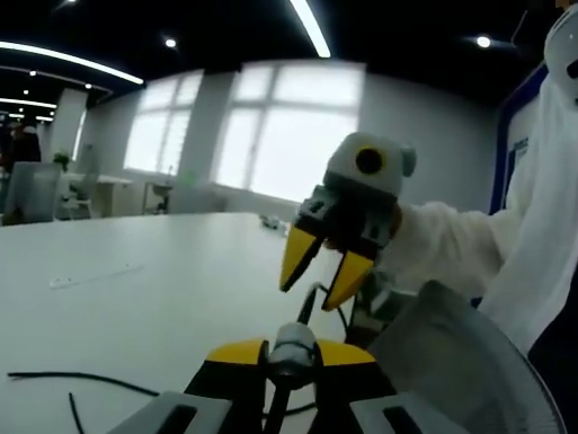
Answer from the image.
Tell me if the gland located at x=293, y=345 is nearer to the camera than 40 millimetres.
no
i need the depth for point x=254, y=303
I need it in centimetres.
About 56.9 centimetres from the camera.
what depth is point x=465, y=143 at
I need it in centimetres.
188.7 centimetres from the camera.
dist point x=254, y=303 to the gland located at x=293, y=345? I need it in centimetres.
They're about 51.0 centimetres apart.
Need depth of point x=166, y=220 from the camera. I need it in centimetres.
Roughly 122.5 centimetres.
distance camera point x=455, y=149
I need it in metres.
Roughly 1.933 metres from the viewpoint.
